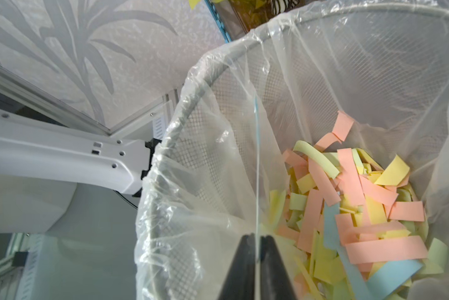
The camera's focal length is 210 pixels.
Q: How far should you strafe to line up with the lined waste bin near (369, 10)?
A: 8.3 cm to the right to line up with the lined waste bin near (369, 10).
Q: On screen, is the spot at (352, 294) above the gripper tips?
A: No.
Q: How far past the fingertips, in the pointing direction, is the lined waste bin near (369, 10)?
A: 11.4 cm more.
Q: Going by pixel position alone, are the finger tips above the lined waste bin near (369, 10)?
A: No.
